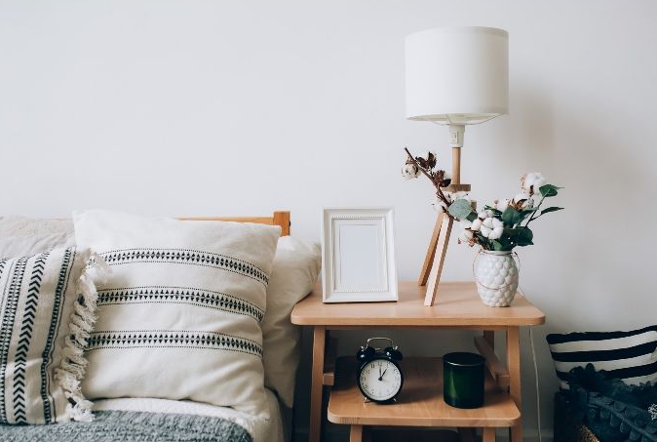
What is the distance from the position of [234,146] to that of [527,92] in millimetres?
896

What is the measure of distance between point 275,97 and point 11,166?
880mm

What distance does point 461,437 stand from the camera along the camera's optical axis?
1.75 meters

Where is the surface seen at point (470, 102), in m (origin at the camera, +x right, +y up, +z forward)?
(0.34, 0.29, 1.53)

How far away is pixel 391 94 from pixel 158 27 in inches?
29.2

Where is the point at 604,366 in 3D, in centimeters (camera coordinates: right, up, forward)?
(77, -40, 175)

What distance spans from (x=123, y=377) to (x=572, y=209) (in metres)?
1.35

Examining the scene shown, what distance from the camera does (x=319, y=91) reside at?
1.90 m

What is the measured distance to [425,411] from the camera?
1.41 meters

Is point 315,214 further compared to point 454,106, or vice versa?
point 315,214

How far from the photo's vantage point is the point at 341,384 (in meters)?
1.57

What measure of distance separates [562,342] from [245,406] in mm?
944

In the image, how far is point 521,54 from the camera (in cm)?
186

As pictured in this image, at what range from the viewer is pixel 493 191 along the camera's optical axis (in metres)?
1.89

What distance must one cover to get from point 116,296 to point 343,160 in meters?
0.81

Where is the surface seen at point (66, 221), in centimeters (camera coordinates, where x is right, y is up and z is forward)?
(-70, 0, 169)

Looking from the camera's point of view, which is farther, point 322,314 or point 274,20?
point 274,20

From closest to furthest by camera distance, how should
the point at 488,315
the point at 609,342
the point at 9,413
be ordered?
the point at 9,413 < the point at 488,315 < the point at 609,342

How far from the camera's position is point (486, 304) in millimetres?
1544

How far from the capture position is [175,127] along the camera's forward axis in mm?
1943

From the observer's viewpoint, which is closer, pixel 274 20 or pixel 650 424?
pixel 650 424

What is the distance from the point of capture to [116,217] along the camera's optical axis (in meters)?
1.51

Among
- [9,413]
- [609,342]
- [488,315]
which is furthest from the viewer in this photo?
[609,342]
